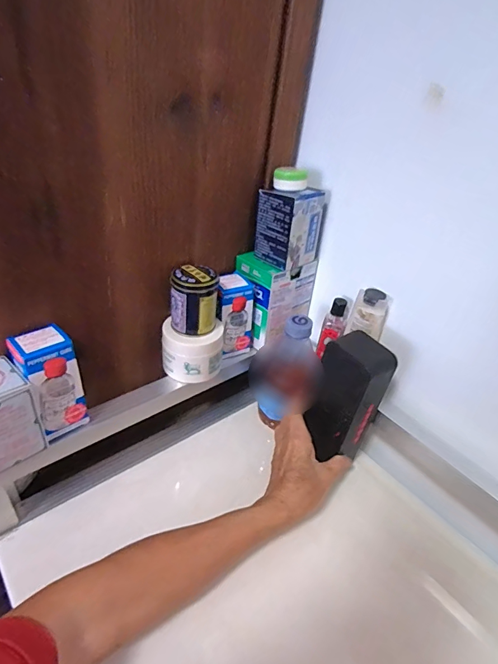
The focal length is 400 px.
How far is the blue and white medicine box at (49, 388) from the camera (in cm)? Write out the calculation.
Opposite edges: (30, 331), (75, 428)
True size ≈ 10.0 cm
Apparent size = √((75 - 30)² + (428 - 331)²) = 107 px
Depth = focal length × true size / apparent size = 400 × 10.0 / 107 = 37.4 cm
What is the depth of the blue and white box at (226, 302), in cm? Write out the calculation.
Opposite edges: (236, 271), (233, 356)
True size ≈ 10.4 cm
Apparent size = √((236 - 233)² + (356 - 271)²) = 85 px
Depth = focal length × true size / apparent size = 400 × 10.4 / 85 = 48.9 cm
